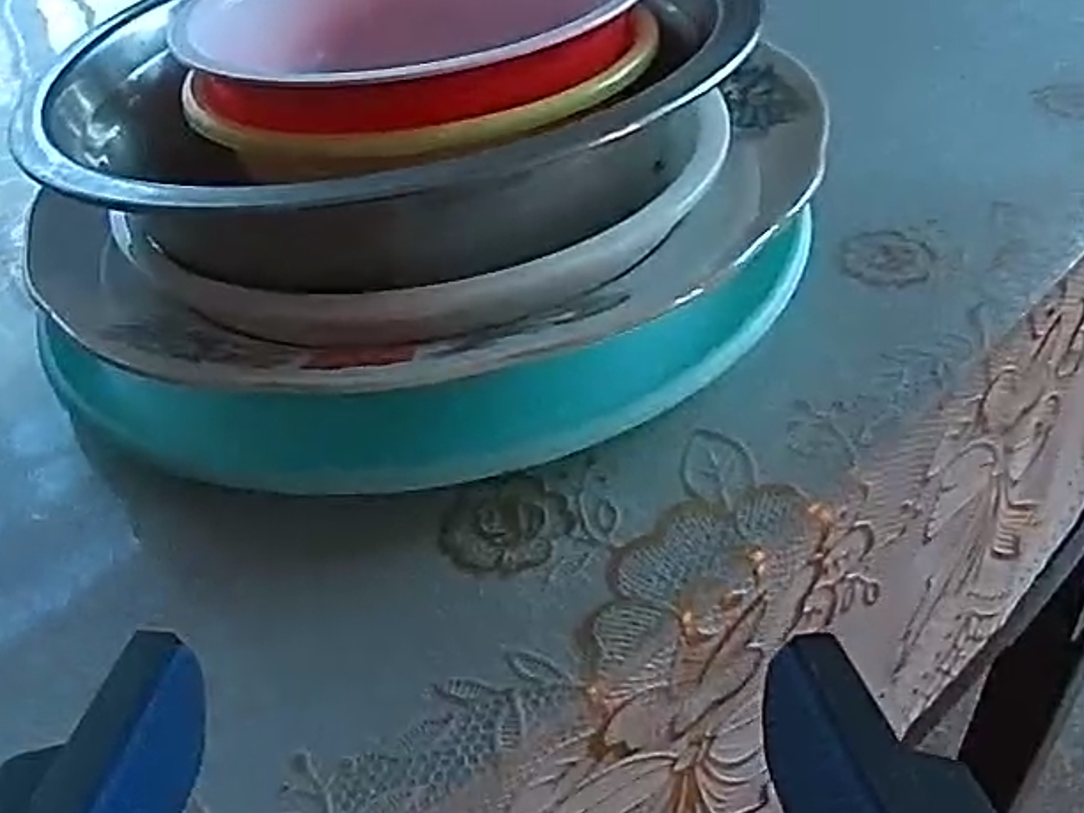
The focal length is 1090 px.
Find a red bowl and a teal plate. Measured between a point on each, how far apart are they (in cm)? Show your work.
Red bowl: pixel (392, 105), depth ≈ 20.8 cm
Teal plate: pixel (450, 433), depth ≈ 20.5 cm
Difference in the image plane ≈ 6.4 cm
Depth difference = 20.8 - 20.5 = 0.3 cm
Total distance = sqrt(difference in the image plane^2 + depth difference^2) = sqrt(6.4^2 + 0.3^2) = 6.4 cm
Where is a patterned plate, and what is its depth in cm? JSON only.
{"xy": [77, 264], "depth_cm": 24.3}
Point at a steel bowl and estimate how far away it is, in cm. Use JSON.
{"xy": [96, 130], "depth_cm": 24.4}
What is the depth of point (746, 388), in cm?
23.3
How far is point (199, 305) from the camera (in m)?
0.221
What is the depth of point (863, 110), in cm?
33.1
